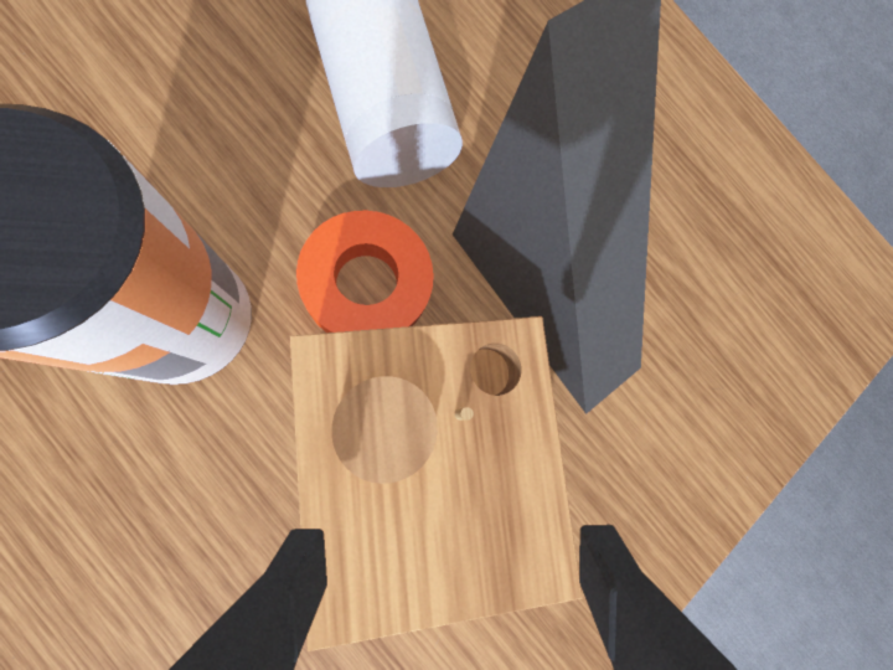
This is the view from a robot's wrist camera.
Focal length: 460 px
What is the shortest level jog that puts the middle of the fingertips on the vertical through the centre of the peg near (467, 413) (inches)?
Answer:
Approximately 1.5 in.
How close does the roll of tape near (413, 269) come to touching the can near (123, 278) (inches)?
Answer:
Approximately 1.0 in.
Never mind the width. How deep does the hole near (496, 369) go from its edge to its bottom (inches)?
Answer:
Approximately 0.7 in.
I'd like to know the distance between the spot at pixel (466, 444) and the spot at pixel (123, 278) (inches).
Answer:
Approximately 4.6 in.
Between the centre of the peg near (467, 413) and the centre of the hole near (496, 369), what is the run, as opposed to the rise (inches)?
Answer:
Approximately 0.9 in.
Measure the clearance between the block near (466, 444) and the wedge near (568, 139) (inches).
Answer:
Approximately 0.8 in.
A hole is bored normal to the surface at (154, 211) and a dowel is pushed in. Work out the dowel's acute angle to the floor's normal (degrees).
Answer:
Approximately 90°.
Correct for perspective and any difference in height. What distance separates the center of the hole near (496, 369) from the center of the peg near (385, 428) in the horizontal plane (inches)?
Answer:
Approximately 1.8 in.
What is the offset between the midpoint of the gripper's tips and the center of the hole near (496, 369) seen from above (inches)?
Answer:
Approximately 2.3 in.
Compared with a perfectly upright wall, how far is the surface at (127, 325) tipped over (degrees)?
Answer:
Approximately 0°.
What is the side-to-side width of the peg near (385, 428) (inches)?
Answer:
Approximately 1.4 in.
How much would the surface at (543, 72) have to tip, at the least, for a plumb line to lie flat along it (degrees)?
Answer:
Approximately 0°.
